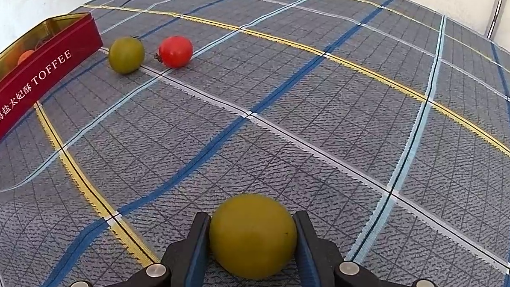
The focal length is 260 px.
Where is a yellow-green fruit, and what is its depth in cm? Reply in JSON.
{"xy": [252, 235], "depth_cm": 9.4}
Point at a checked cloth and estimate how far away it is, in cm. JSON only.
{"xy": [336, 128], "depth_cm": 16.8}
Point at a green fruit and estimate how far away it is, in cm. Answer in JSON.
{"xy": [126, 55], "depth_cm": 21.4}
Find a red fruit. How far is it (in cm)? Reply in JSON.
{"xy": [175, 51], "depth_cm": 21.2}
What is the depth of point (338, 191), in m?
0.137
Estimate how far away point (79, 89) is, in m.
0.228
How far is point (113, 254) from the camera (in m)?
0.119
